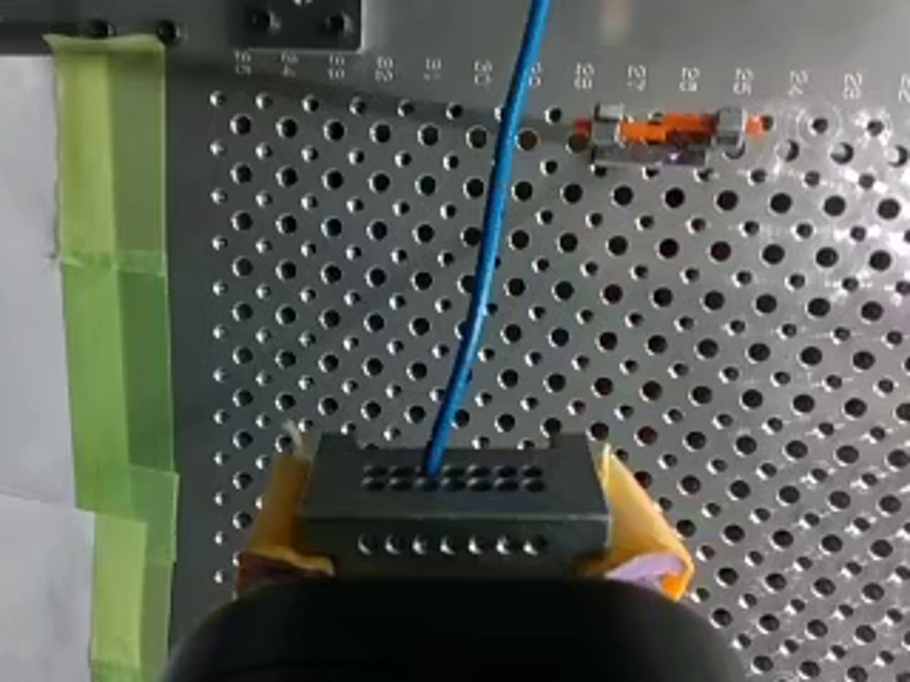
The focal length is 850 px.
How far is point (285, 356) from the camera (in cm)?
38.5
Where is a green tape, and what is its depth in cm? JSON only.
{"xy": [109, 69], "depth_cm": 36.4}
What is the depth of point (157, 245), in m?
0.378
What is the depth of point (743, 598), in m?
0.376
